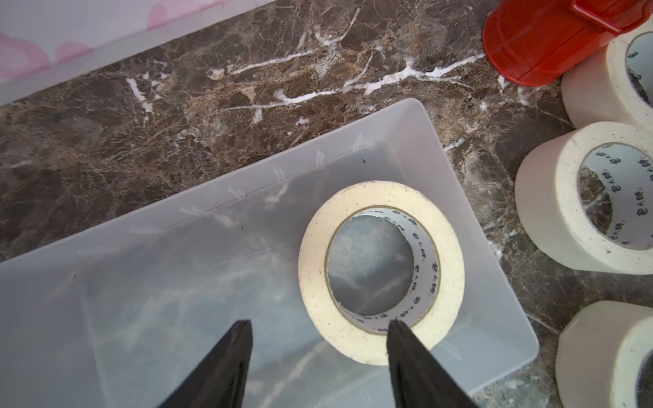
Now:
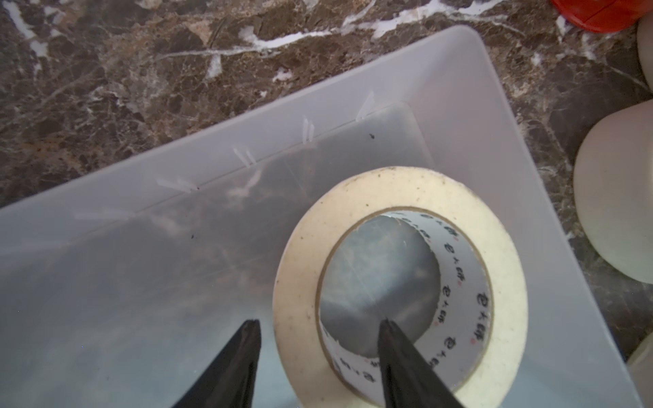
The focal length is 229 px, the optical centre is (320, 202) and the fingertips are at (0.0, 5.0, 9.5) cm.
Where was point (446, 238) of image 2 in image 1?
[412, 228]
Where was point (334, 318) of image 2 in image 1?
[337, 287]
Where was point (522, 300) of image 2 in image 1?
[461, 267]
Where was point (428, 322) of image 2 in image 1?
[405, 292]
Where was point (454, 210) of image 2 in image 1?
[413, 207]
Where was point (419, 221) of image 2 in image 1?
[394, 217]
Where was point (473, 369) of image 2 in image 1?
[427, 311]
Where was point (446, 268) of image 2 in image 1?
[416, 251]
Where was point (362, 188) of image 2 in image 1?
[353, 194]
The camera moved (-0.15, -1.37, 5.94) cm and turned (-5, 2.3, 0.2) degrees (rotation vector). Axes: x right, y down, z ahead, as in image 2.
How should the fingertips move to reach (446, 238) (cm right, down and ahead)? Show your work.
Same point in image 1: (412, 228)
Lens distortion: small
Without the rotation = (412, 228) rotated by (5, -2.3, -0.2) degrees = (401, 207)
Shift in x = 401 - 446 = -45 px
Pixels from centre = 401 - 320 = 81 px
Depth = (focal length * move right - pixels from centre * move ahead) / shift = (229 * (-0.15) - 81 * 5.94) / (-45) = (-34.35 - 481.14) / (-45) = -515.49 / (-45) = 11.5 cm
Right of the camera = (x - centre x) * depth / focal length = (446 - 320) * 11.5 / 229 = 6.3 cm
Down from the camera = (y - centre y) * depth / focal length = (238 - 202) * 11.5 / 229 = 1.8 cm
Offset = (right, down, depth) - fingertips = (6.3, 1.8, 11.5) - (0.0, 5.0, 9.5) = (6.3, -3.2, 2.0) cm
Is that point where the fingertips would close? no
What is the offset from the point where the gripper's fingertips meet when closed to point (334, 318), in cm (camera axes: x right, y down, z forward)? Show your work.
Same point in image 1: (337, 287)
Lens distortion: small
Without the rotation = (337, 287) rotated by (5, -2.3, -0.2) degrees = (328, 265)
Shift in y = 265 - 318 = -53 px
Pixels from centre = 265 - 202 = 63 px
Depth = (focal length * move down - pixels from centre * move ahead) / shift = (229 * (-1.37) - 63 * 5.94) / (-53) = (-313.73 - 374.22) / (-53) = -687.95 / (-53) = 13.0 cm
Right of the camera ~ 0.8 cm
Down from the camera ~ 6.2 cm
Offset = (right, down, depth) - fingertips = (0.8, 6.2, 13.0) - (0.0, 5.0, 9.5) = (0.8, 1.2, 3.5) cm
Is that point where the fingertips would close? no
